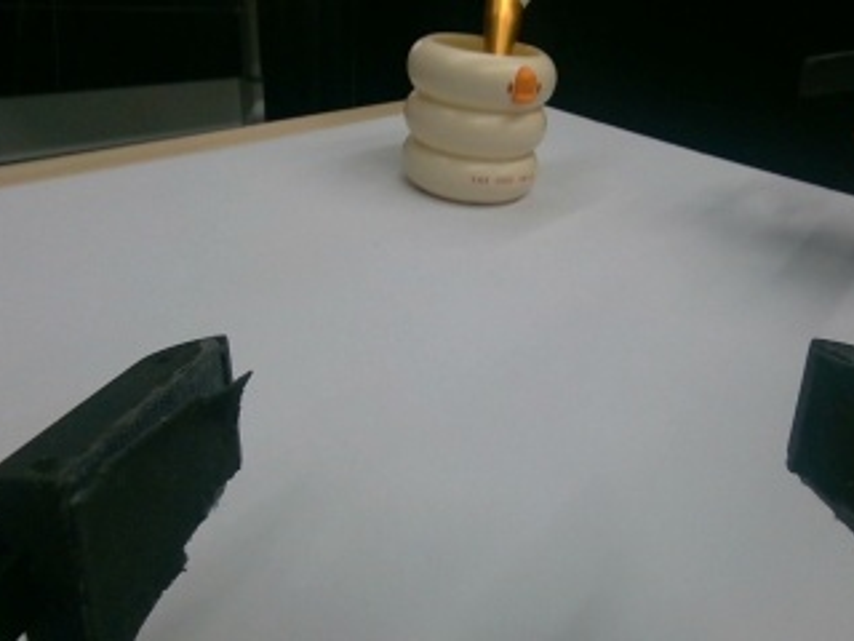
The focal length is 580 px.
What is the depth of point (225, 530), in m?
0.18
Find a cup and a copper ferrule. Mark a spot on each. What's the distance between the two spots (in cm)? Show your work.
Cup: pixel (476, 118), depth ≈ 37.6 cm
Copper ferrule: pixel (497, 33), depth ≈ 39.5 cm
Offset in the image plane ≈ 6.8 cm
Depth offset = 39.5 - 37.6 = 1.9 cm
Straight-line distance = √(offset in the image plane² + depth offset²) = √(6.8² + 1.9²) = 7.1 cm
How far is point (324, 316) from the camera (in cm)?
27.9
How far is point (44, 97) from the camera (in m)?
1.52
